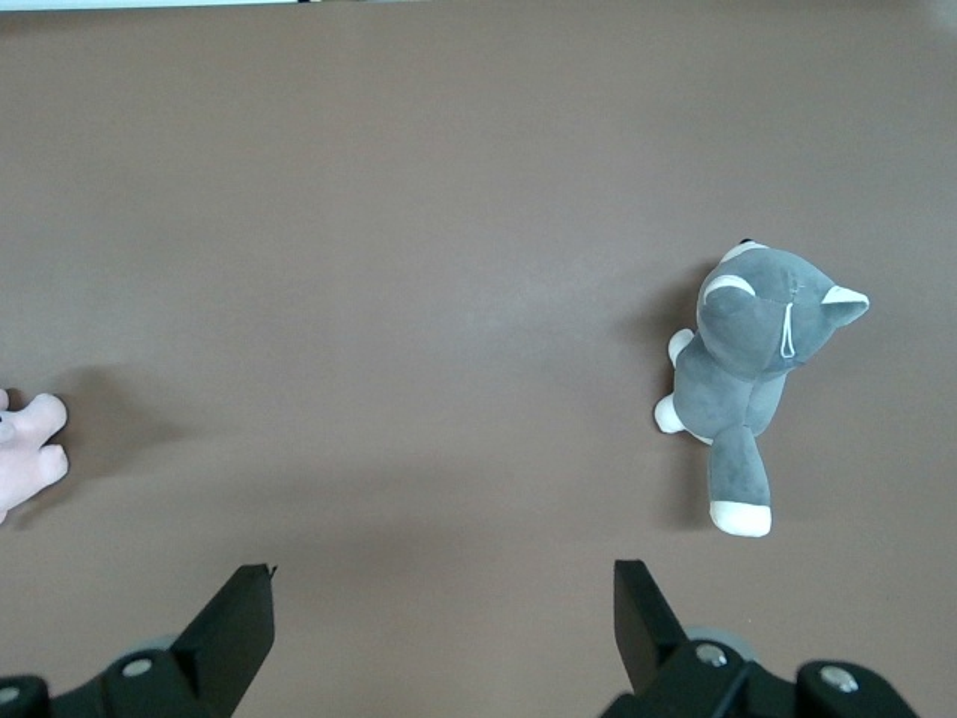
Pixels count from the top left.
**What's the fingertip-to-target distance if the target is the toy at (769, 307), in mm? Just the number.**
418

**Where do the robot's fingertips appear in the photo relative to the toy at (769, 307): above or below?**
below

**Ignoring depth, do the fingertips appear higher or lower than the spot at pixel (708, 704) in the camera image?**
higher

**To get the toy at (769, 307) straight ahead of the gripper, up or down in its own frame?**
up

